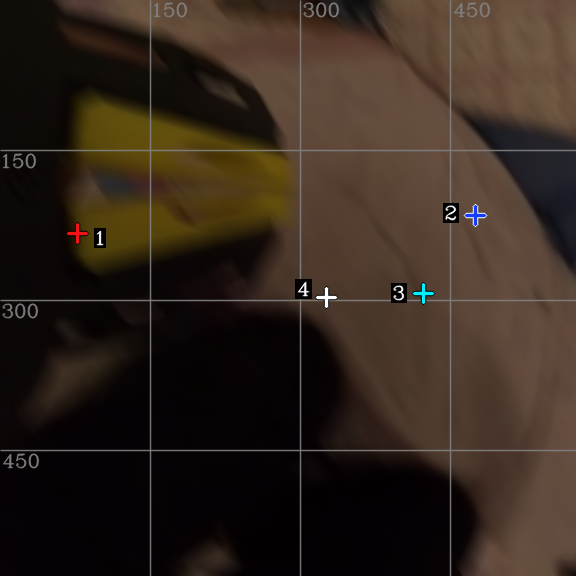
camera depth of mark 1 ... 60 millimetres
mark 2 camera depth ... 642 millimetres
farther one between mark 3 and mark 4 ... mark 3
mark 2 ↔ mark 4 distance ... 451 millimetres
